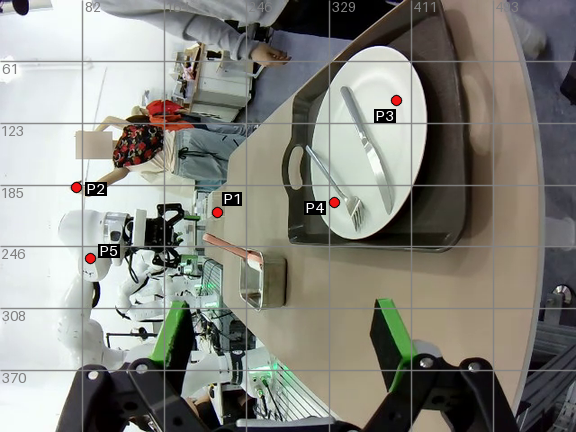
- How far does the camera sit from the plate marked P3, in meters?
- 0.363 meters.
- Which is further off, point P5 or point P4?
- Point P5.
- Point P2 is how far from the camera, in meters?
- 1.695 meters.
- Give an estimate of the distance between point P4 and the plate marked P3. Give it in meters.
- 0.176 meters.
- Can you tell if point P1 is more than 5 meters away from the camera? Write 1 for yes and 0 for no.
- 0
